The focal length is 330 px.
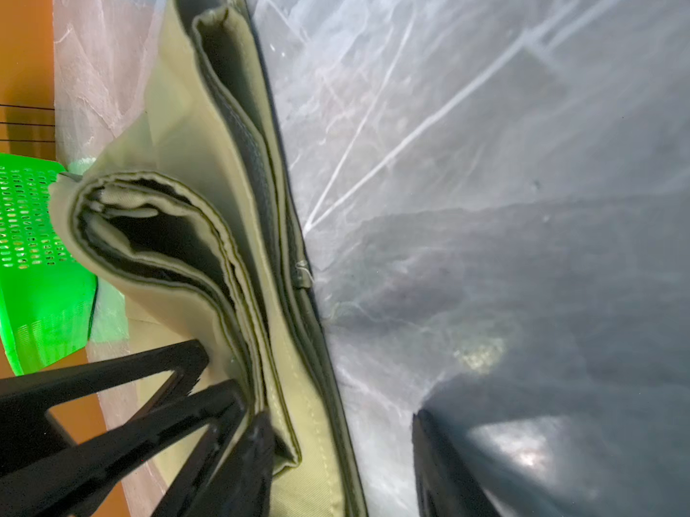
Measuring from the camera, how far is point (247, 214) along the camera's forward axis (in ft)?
0.389

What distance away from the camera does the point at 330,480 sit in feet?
0.404

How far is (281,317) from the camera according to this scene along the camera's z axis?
0.118m

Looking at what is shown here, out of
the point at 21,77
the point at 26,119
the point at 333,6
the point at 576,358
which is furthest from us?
the point at 26,119

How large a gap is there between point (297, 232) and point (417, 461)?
0.253ft

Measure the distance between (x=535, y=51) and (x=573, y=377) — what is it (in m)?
0.062

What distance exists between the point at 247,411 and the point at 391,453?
0.197 ft

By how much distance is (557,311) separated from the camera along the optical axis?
0.068 m

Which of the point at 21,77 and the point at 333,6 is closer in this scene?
the point at 333,6

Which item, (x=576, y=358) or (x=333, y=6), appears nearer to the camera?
(x=576, y=358)

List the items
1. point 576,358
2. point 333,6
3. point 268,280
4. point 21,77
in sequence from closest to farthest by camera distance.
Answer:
point 576,358, point 333,6, point 268,280, point 21,77

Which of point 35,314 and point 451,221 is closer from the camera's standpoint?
point 451,221

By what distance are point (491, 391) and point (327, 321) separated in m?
0.059

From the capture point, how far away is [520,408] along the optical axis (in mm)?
78

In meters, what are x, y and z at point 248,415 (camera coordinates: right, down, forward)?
(-0.042, 0.063, 0.143)

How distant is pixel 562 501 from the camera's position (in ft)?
0.248

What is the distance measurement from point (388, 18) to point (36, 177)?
21.47 inches

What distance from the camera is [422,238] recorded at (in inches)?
3.41

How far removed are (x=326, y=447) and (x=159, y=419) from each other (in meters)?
0.057

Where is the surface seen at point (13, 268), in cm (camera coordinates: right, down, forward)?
(-37.7, 1.0, 36.7)

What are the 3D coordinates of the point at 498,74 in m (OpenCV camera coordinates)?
(0.032, -0.036, 0.067)

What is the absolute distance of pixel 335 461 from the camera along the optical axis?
0.120 meters

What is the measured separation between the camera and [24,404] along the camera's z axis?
0.124 m
